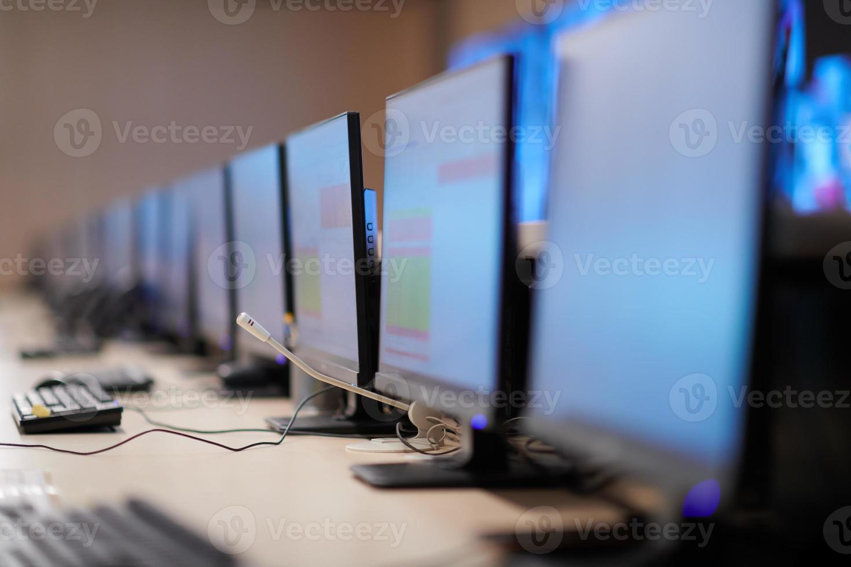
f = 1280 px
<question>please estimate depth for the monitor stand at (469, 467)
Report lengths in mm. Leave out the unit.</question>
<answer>1324</answer>
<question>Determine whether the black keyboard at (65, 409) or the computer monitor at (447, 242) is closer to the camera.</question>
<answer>computer monitor</answer>
